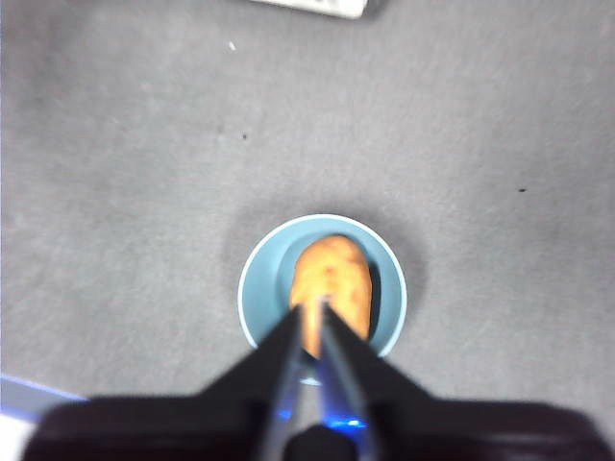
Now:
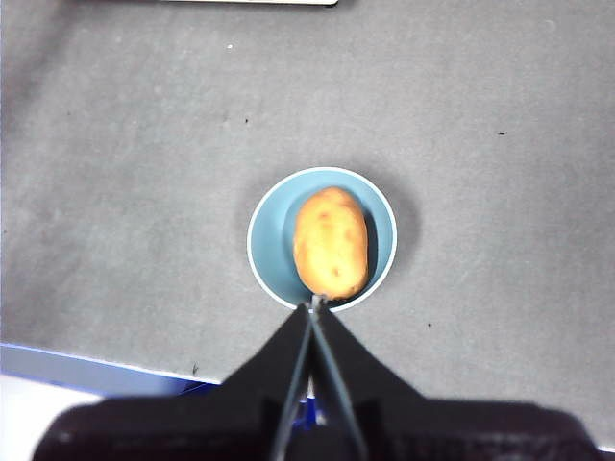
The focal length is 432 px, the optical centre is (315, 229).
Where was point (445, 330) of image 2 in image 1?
hidden
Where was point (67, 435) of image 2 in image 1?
on the gripper
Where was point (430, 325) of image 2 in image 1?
hidden
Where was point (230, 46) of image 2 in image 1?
[231, 45]
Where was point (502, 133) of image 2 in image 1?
[522, 189]
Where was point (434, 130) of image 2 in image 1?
[451, 176]
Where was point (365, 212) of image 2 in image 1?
[371, 265]
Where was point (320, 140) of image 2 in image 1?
[325, 170]
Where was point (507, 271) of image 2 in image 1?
[513, 343]
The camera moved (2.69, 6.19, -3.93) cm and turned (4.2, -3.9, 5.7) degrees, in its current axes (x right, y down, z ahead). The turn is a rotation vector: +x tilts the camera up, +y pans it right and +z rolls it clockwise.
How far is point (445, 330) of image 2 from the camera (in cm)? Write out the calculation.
In image 1: hidden, so can't triangulate
Depth by eye ≈ 35.7 cm
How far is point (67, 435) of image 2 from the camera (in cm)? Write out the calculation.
In image 1: it moves with the camera, so can't triangulate
Depth by eye ≈ 5.2 cm
